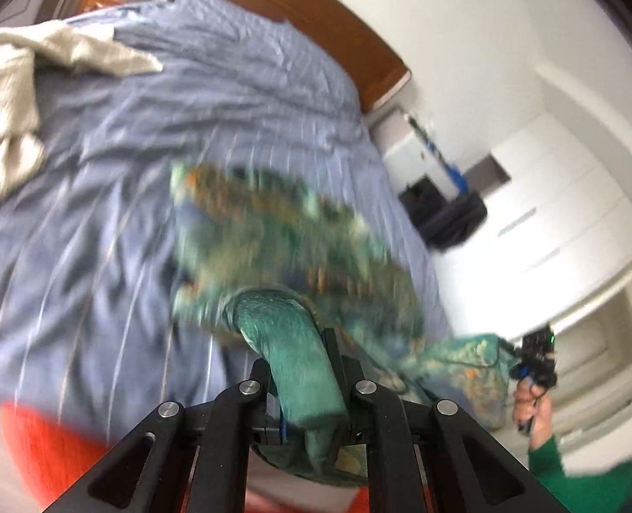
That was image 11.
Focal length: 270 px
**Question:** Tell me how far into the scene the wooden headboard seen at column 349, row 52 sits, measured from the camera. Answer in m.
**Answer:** 1.44 m.

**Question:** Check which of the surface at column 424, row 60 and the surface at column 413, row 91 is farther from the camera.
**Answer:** The surface at column 413, row 91.

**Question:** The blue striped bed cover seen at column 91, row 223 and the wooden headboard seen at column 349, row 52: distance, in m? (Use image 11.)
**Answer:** 1.92 m.

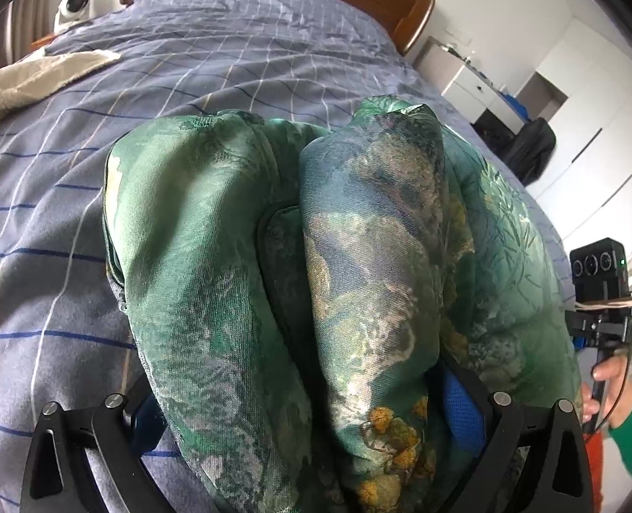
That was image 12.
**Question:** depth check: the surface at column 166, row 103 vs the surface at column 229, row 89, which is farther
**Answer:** The surface at column 229, row 89.

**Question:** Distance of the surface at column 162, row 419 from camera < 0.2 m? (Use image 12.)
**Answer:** Yes.

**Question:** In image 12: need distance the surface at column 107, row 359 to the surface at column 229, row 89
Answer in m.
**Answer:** 0.26 m.

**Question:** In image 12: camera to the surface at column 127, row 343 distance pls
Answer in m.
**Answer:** 0.10 m.

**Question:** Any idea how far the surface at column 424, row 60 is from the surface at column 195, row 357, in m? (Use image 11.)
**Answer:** 2.38 m.

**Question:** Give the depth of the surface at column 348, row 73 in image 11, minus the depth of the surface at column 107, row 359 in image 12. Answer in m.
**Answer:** 1.49 m.

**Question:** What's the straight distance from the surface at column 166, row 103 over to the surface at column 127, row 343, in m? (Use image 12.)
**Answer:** 0.20 m.

